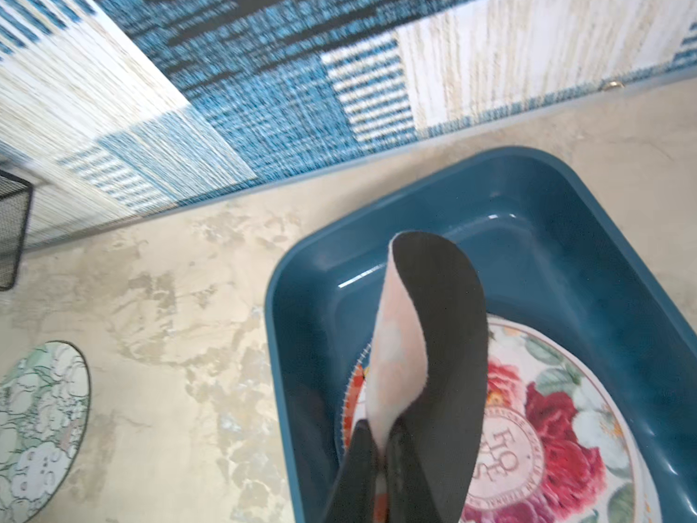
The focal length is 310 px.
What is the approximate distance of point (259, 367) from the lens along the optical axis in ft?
1.07

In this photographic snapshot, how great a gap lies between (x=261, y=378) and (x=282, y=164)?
0.24m

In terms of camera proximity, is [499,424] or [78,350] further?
[78,350]

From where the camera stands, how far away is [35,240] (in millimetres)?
528

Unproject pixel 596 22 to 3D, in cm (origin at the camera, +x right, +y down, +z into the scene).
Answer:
(22.0, -19.8, 25.8)

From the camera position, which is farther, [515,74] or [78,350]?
[78,350]

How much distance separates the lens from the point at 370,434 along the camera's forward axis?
85 millimetres

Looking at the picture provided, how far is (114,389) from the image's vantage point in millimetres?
381

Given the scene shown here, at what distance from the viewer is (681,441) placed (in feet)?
0.59

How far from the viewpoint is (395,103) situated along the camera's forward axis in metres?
0.33

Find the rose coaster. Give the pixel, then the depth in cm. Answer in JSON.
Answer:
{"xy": [562, 450], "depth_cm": 19.3}

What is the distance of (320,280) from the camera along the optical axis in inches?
11.83

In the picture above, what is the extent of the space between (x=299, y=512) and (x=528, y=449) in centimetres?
15.4

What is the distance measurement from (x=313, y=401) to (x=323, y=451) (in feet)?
0.11

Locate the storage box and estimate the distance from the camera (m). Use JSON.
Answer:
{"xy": [591, 219], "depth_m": 0.196}

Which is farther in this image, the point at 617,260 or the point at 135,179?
the point at 135,179

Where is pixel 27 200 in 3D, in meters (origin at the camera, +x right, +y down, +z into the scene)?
(-0.369, -0.065, 0.403)

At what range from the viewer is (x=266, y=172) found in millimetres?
421

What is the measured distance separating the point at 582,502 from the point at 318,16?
379mm
